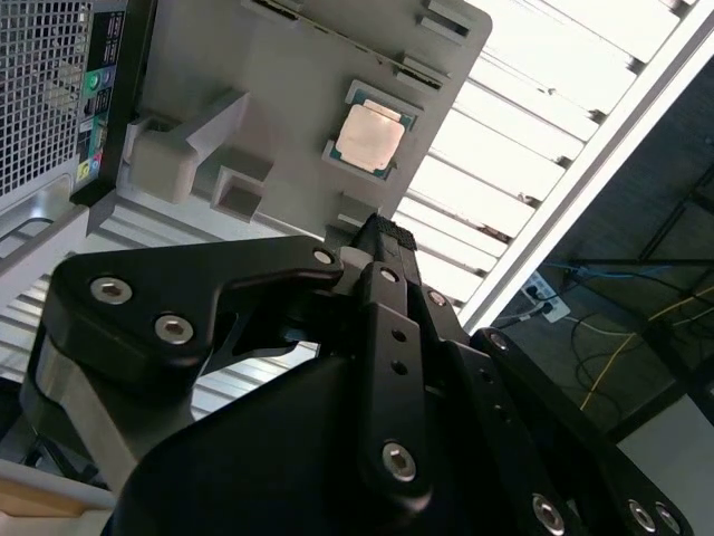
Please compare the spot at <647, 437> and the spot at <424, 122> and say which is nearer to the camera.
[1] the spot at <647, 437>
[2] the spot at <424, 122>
2

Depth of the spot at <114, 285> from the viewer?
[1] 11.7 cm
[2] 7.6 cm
2

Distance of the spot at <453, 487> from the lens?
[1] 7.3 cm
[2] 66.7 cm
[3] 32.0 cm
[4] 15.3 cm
1

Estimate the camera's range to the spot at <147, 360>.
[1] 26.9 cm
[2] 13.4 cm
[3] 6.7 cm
3

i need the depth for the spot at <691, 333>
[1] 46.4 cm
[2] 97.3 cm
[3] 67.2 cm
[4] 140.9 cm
4

